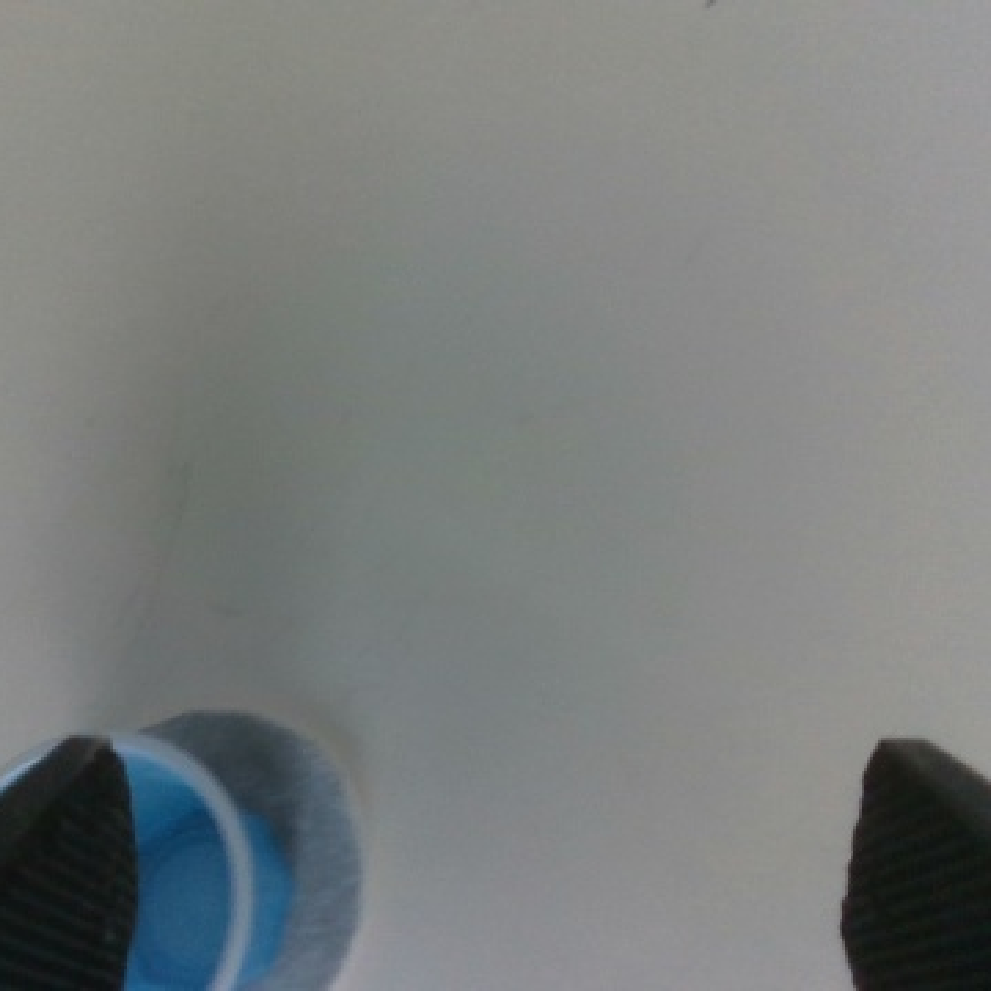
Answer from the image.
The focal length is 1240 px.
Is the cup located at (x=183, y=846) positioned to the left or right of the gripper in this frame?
Confirmed: left.
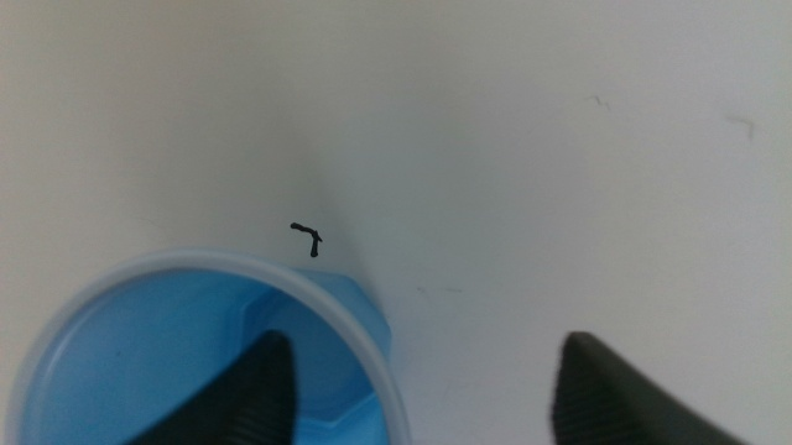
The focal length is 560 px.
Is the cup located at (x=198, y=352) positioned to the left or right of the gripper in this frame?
Confirmed: left.
